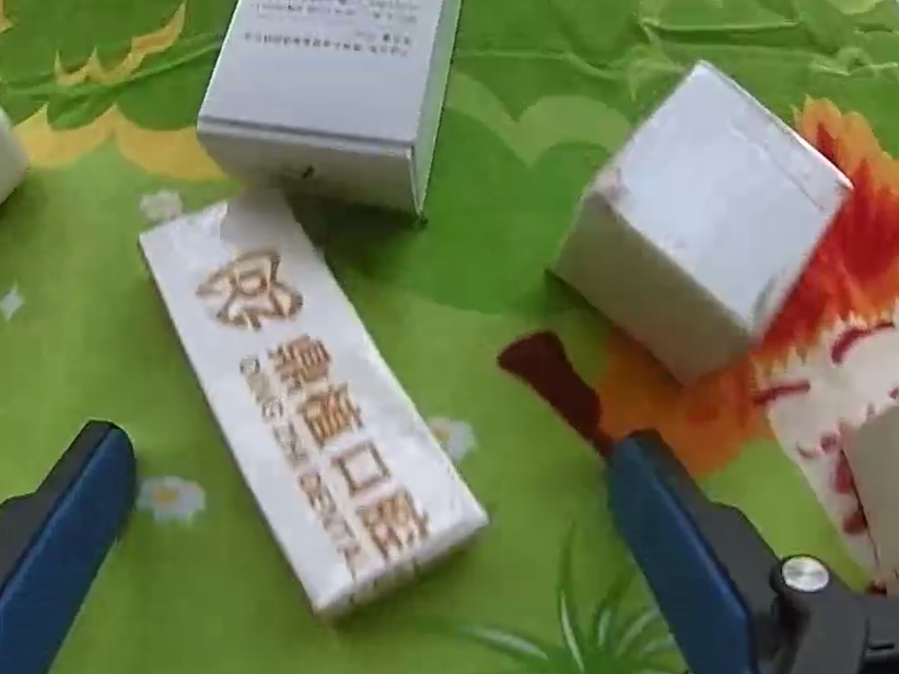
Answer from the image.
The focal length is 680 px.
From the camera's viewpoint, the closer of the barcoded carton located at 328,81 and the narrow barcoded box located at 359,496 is the narrow barcoded box.
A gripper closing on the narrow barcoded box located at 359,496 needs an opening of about 29 mm.
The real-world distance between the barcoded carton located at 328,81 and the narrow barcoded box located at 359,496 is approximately 72 mm.
